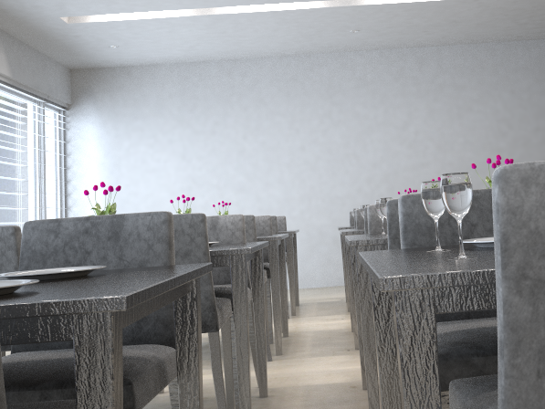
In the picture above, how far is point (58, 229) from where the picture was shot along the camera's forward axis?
206cm

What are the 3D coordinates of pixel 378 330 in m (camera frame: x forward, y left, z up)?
(1.77, -0.23, -0.27)

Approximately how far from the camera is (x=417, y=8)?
22.8 ft

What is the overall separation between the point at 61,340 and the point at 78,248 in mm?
915

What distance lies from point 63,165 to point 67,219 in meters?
7.02

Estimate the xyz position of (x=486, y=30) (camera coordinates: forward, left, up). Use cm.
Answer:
(796, -218, 176)

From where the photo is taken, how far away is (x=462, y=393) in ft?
4.03

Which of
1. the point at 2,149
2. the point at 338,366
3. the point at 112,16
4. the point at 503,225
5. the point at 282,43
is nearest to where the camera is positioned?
the point at 503,225

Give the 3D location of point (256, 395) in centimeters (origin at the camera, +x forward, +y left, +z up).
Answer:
(353, 6, -79)

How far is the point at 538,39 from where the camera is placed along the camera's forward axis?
8.54 meters

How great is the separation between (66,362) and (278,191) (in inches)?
276

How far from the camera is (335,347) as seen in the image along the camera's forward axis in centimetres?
463

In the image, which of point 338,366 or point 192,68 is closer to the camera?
point 338,366

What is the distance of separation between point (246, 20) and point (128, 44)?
1.36 m

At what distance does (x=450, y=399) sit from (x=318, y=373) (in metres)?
2.62

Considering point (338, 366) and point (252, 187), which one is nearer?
point (338, 366)

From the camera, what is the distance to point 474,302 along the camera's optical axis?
1.11 metres

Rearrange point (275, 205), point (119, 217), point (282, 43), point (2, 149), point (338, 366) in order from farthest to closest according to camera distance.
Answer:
point (275, 205)
point (282, 43)
point (2, 149)
point (338, 366)
point (119, 217)

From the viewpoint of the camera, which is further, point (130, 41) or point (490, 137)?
point (490, 137)

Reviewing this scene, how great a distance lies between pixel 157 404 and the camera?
139 inches

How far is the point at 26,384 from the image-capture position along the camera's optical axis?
1613mm

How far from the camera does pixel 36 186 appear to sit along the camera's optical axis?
8233 mm

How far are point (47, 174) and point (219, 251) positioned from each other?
6189 millimetres
